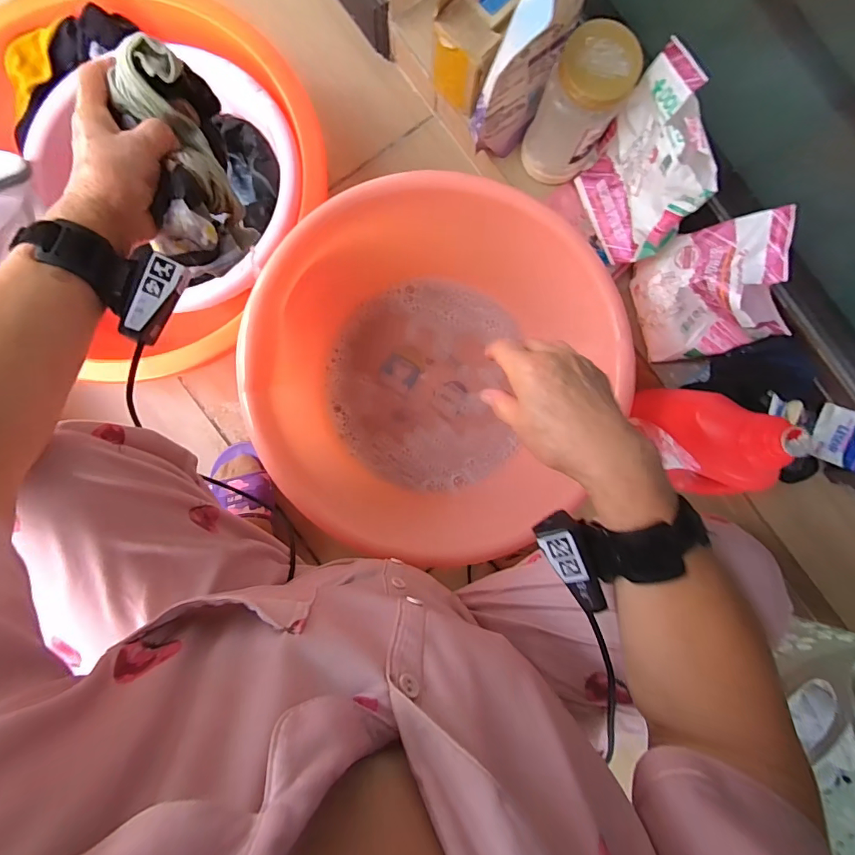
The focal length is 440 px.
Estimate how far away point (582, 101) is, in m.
0.54
